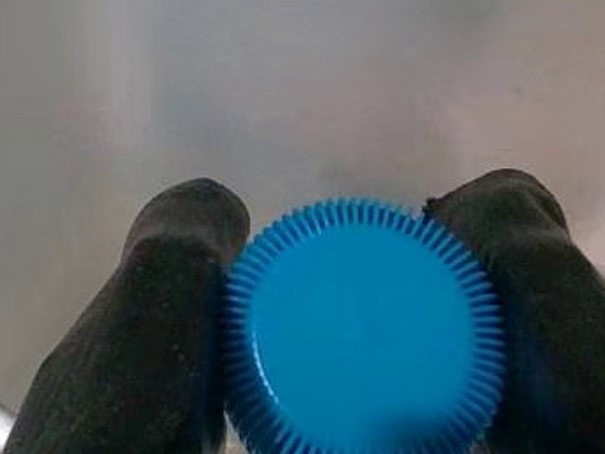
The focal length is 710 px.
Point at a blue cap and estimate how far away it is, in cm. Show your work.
Pixel: (364, 346)
Opposite edges: (222, 352), (502, 352)
Size in the image = 502 − 222 = 280 px
Actual size ≈ 2.7 cm
Distance = focal length × actual size / size in the image = 710 × 2.7 / 280 = 6.8 cm
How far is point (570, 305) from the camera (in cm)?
6.8
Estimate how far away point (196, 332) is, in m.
0.067
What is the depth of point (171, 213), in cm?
8.5
